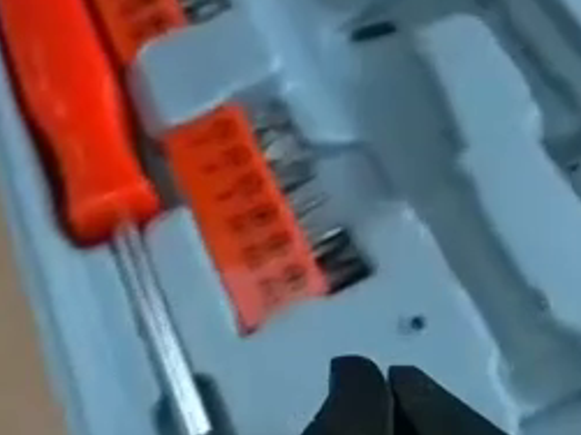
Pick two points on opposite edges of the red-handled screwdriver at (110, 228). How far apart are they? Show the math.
Physical size ≈ 1.6 cm
Opposite edges: (78, 239), (157, 213)
Apparent size = √((157 - 78)² + (239 - 213)²) = 83 px
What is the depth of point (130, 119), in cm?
16.4
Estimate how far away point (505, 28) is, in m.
0.160
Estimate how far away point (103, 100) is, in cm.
15.9
